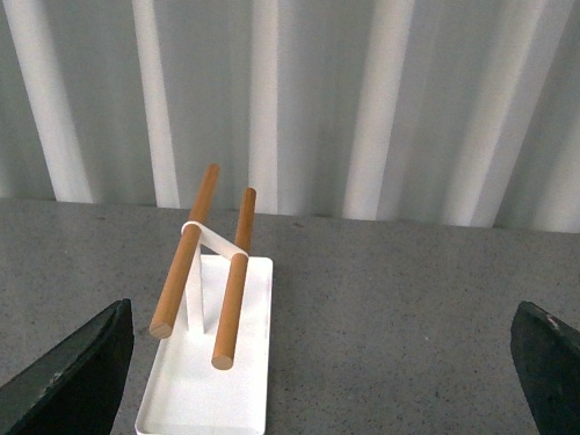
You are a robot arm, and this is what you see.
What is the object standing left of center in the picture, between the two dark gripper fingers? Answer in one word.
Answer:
Rack
How far is the white tray-based rack at 209,383 from where the fingertips are, in centimeters? Say it as you would aloud.
Answer:
Thirty-six centimetres.
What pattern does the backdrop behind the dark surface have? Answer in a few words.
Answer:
Vertical light and grey stripes
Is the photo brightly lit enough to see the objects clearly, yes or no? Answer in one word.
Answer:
Yes
